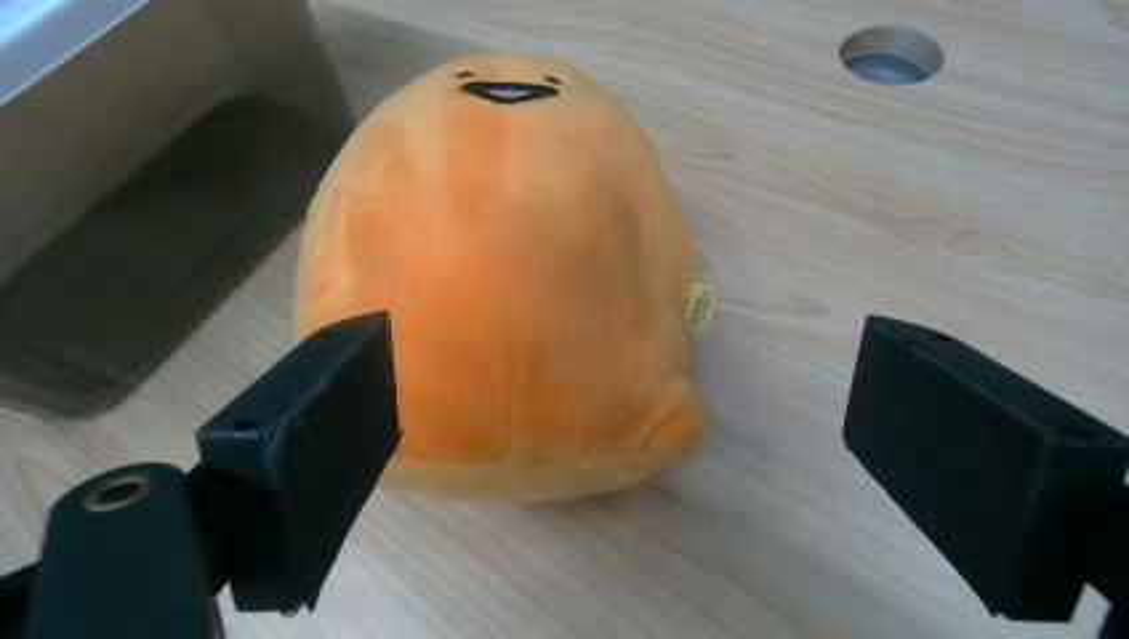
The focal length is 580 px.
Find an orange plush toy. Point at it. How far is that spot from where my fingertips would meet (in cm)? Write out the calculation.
Where the fingertips would meet: at (609, 352), depth: about 11.2 cm
Orange plush toy: at (496, 224), depth: about 13.7 cm
Forward = object depth - fingertip depth = 13.7 - 11.2 = 2.5 cm
Right of the fingertips: about -2.5 cm
Down from the fingertips: about -2.9 cm
Straight-line distance = sqrt(forward^2 + right^2 + down^2) = sqrt(2.5^2 + (-2.5)^2 + (-2.9)^2) = 4.6 cm
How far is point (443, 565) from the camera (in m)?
0.199
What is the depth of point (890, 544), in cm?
18.4
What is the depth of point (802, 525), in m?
0.191
